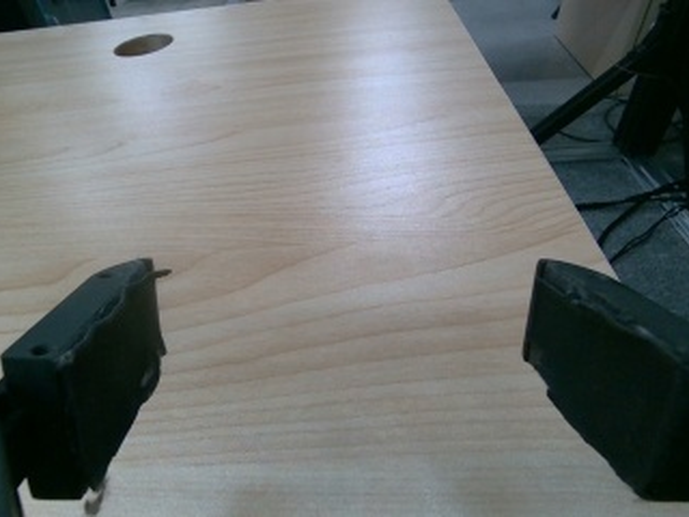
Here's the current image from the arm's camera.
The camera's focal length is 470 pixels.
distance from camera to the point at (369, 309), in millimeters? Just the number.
162
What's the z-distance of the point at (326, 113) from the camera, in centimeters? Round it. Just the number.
26
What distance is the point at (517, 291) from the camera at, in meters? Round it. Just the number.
0.16
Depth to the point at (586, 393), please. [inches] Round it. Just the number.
3
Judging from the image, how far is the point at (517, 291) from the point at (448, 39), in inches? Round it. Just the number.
9
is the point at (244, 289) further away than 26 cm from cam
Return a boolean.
false
